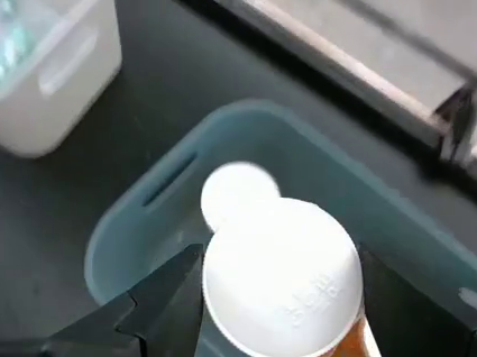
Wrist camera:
In image coordinates, is the white cap located at column 282, row 264 located right or left of the white bin located at column 23, row 117? right
Determine whether the white bin located at column 23, row 117 is down or up from the white cap located at column 282, row 264 in the image. up
Does sliding the white cap located at column 282, row 264 across to the blue bin located at column 152, row 223 bring it closer to the camera or take it farther from the camera? farther
